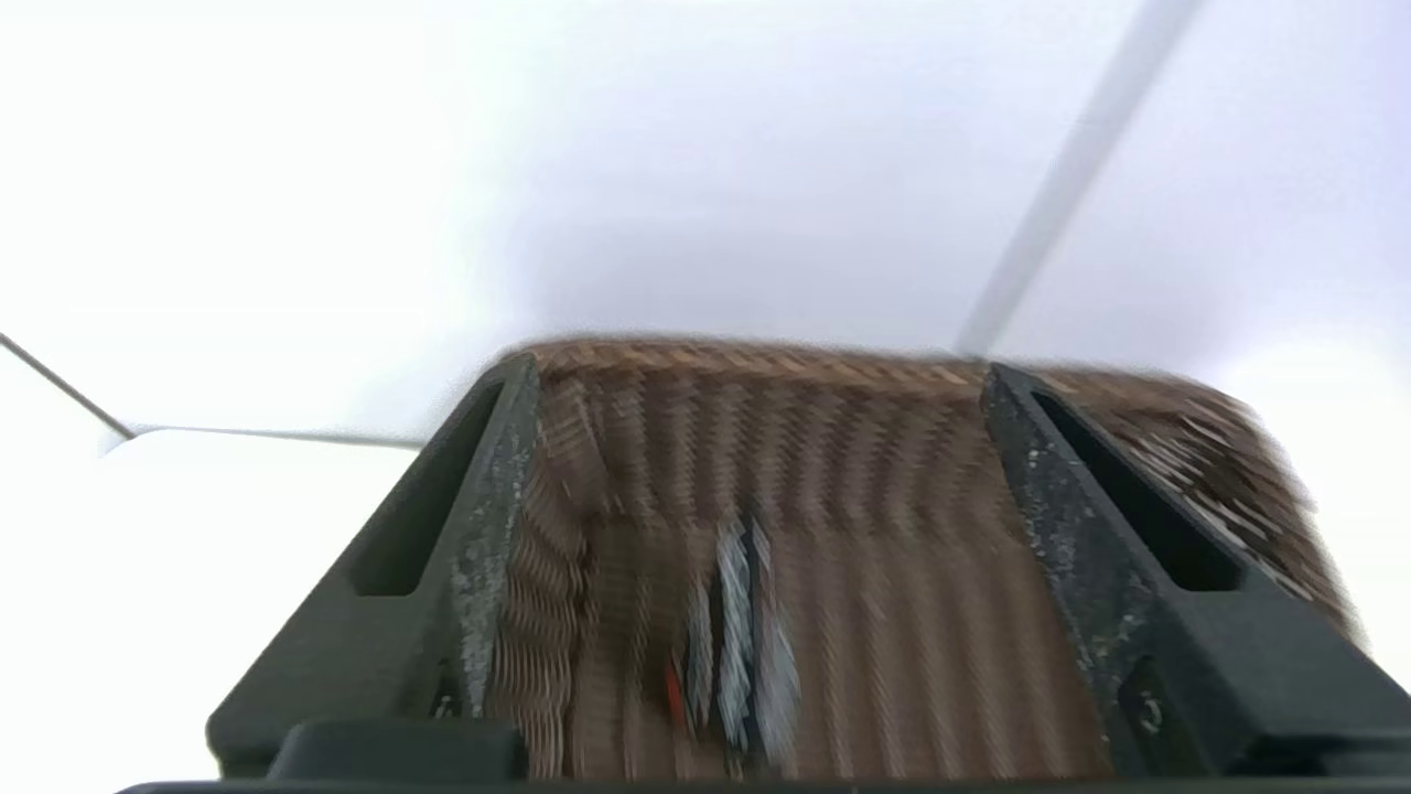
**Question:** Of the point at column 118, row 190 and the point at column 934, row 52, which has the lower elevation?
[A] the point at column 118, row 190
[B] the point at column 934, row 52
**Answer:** A

